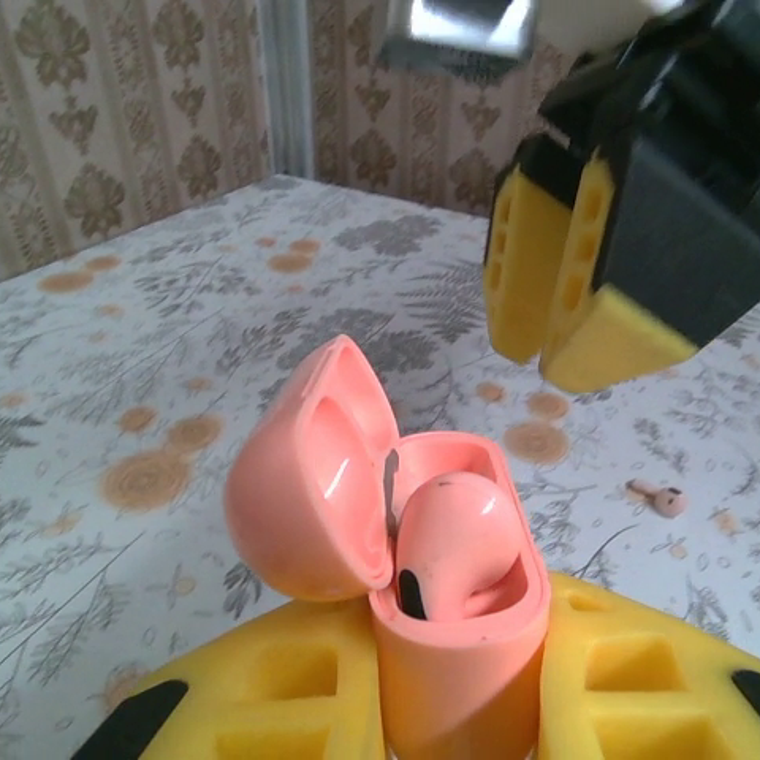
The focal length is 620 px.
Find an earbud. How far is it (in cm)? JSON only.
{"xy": [461, 526], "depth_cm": 7.0}
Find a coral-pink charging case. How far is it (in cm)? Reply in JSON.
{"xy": [309, 497], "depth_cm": 5.9}
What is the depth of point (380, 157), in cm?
78.4
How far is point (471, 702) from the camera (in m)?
0.065
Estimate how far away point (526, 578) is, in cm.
7.2
